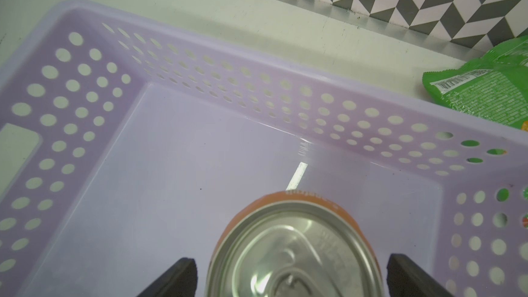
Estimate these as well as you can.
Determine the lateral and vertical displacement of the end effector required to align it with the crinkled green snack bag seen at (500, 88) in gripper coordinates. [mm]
Right: 194 millimeters, up: 53 millimeters.
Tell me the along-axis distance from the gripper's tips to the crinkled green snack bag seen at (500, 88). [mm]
123 millimeters.
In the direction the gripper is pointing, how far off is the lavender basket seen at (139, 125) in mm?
133 millimeters.
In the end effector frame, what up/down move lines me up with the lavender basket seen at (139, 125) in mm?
Up: 13 millimeters.
